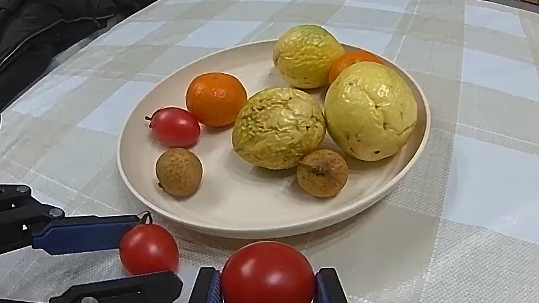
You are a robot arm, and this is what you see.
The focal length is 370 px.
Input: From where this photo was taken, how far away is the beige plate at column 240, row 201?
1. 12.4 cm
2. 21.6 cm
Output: 2
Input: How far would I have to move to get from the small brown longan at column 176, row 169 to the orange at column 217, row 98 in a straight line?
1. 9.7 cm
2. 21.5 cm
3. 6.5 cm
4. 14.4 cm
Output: 3
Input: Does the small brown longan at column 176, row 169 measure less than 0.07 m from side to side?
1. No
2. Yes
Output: 2
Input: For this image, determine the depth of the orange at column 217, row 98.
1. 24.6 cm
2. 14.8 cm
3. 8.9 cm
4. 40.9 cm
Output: 1
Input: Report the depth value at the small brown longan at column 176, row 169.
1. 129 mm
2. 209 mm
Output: 2
